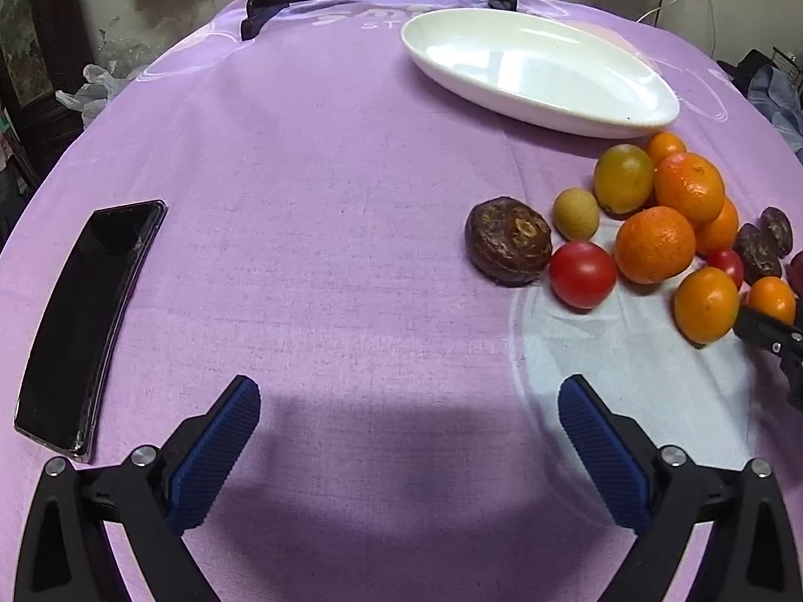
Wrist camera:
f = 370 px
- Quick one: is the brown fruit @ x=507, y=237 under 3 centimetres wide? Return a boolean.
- False
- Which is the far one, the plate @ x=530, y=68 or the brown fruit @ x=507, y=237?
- The plate is deeper.
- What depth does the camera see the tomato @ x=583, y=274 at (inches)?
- The depth is 6 inches.
